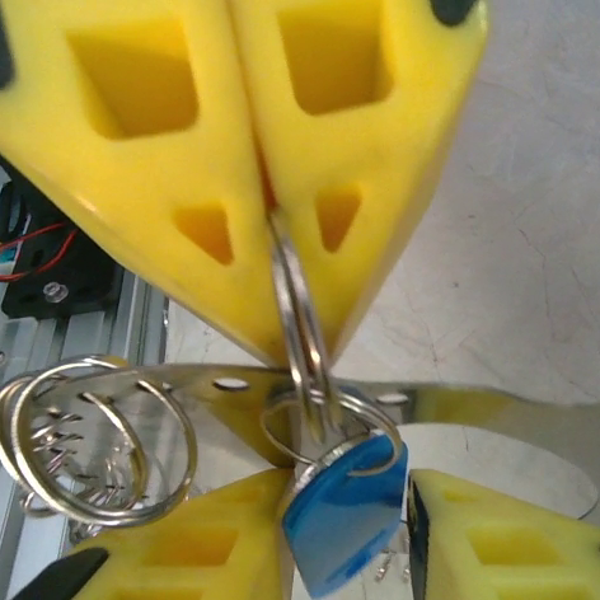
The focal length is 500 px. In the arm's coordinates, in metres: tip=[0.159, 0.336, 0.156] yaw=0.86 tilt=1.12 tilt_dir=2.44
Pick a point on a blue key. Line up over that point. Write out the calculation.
Blue key: at (345, 515)
Where the gripper would land: (352, 495)
Gap right in the image ≈ -0.001 m
Gap up in the image ≈ -0.005 m
Image right, in the arm's axes = (cos(yaw), sin(yaw)) = (cos(0.86), sin(0.86)) = (0.652, 0.758)
Image up, in the arm's axes = (-sin(yaw), cos(yaw)) = (-0.758, 0.652)
Move = gap right * image right + gap up * image up = -0.001 * (0.652, 0.758) + (-0.005) * (-0.758, 0.652) = (0.003, -0.004) m
Goal = tip + move = (0.159, 0.336) + (0.003, -0.004) = (0.162, 0.332) m
Length of the move = sqrt(0.003^2 + (-0.004)^2) = 0.005 m
Lined up already (within 0.02 m)? 0.005 < 0.02, so yes
